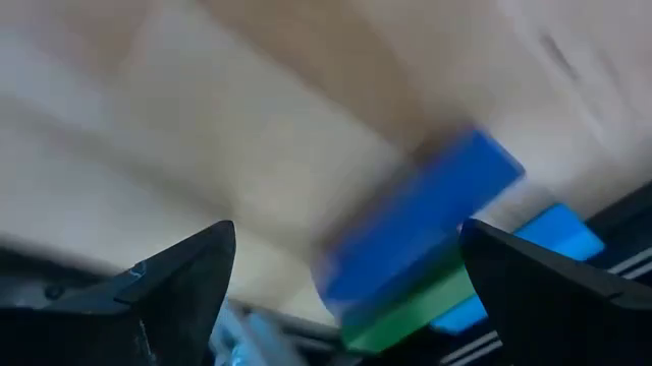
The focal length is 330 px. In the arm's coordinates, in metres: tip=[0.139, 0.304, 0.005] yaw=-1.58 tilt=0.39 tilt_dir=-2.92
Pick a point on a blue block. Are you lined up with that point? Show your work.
Blue block: pixel (417, 229)
Where the gripper would land: (350, 208)
Gap right in the picture ≈ 0.024 m
Gap up in the picture ≈ -0.005 m
Picture right, in the arm's axes = (cos(yaw), sin(yaw)) = (cos(-1.58), sin(-1.58)) = (-0.009, -1.000)
Picture up, in the arm's axes = (-sin(yaw), cos(yaw)) = (1.000, -0.009)
Move = gap right × picture right + gap up × picture up = 0.024 × (-0.009, -1.000) + (-0.005) × (1.000, -0.009) = (-0.005, -0.024) m
Goal = tip + move = (0.139, 0.304) + (-0.005, -0.024) = (0.134, 0.280) m
Distance to move = √((-0.005)² + (-0.024)²) = 0.025 m
Lined up (within 0.02 m)? 0.025 ≥ 0.02, so no
